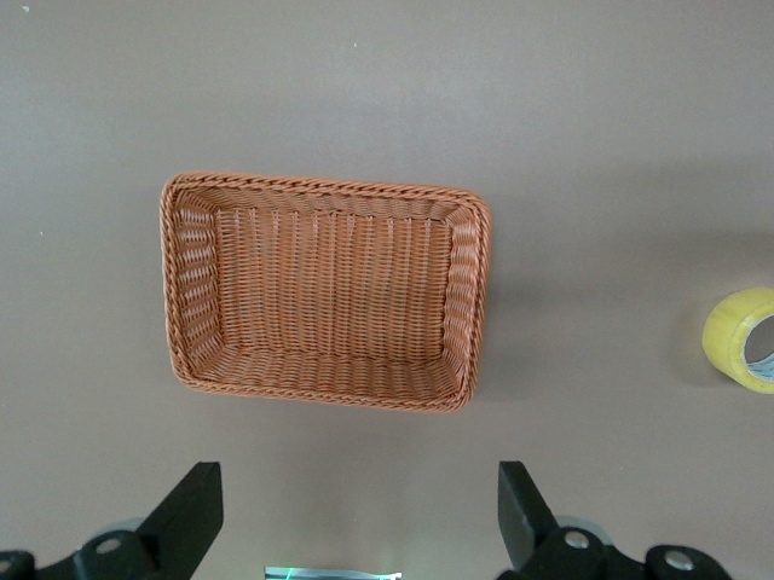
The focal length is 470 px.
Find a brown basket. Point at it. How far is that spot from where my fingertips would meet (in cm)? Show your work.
Where the fingertips would meet: pixel (361, 472), depth ≈ 16.4 cm
Brown basket: pixel (327, 186), depth ≈ 45.0 cm
Ahead = object depth - fingertip depth = 45.0 - 16.4 = 28.6 cm
Right of the fingertips ≈ -5.1 cm
Down from the fingertips ≈ -16.7 cm
Total distance = sqrt(ahead^2 + right^2 + down^2) = sqrt(28.6^2 + (-5.1)^2 + (-16.7)^2) = 33.5 cm
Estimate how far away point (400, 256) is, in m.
0.538
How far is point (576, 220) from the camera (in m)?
0.521
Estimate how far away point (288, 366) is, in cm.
55.3
